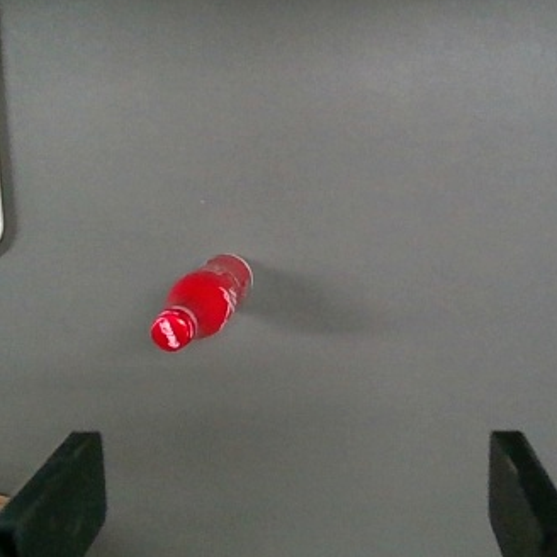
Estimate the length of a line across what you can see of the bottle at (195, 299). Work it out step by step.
Real span ≈ 5.3 cm
Endpoints: (173, 285), (228, 322)
Span in pixels = √((228 - 173)² + (322 - 285)²) = 66 px
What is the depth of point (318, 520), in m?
0.658
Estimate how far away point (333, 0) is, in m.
0.599
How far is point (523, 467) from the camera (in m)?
0.123
